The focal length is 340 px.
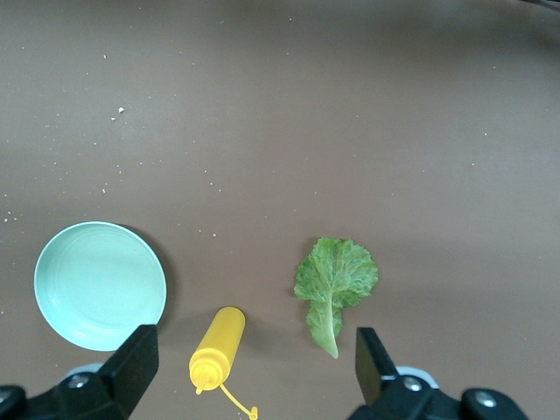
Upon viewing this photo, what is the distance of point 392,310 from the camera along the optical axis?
20.37 inches

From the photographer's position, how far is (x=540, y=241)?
0.498 m

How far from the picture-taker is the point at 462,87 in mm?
476

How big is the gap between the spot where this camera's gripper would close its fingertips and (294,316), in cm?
37.5

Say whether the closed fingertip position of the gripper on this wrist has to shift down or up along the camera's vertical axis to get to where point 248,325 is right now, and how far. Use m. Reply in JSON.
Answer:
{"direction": "down", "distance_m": 0.117}

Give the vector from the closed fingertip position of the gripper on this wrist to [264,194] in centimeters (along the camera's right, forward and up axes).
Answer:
(-1.5, 33.7, 8.5)

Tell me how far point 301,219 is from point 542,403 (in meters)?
0.476

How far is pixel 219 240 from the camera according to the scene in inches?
20.11

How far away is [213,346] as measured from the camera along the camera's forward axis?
1.282ft

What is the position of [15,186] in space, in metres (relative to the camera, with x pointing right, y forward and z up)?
(-0.406, 0.510, 0.038)

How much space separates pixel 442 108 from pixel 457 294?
0.278 m

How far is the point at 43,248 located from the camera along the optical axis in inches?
20.47

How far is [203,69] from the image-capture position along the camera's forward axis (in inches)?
19.00

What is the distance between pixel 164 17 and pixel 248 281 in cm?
40.2

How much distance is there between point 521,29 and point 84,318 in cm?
76.9

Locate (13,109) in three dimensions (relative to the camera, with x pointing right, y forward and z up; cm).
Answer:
(-39.7, 49.6, 15.1)

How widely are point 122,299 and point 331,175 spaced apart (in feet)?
1.222

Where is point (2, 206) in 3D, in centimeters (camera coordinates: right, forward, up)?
(-42.9, 51.4, 0.8)

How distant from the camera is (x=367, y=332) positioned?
139 mm

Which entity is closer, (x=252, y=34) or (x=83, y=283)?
(x=252, y=34)

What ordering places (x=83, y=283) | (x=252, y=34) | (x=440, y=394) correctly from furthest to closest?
1. (x=83, y=283)
2. (x=252, y=34)
3. (x=440, y=394)

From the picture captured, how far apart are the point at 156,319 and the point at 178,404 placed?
159 mm

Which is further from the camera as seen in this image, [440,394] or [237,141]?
[237,141]

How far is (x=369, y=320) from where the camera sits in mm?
521

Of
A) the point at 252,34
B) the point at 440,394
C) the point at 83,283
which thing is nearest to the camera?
the point at 440,394

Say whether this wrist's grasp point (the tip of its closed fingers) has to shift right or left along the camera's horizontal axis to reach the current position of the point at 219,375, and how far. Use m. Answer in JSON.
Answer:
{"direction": "left", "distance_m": 0.059}
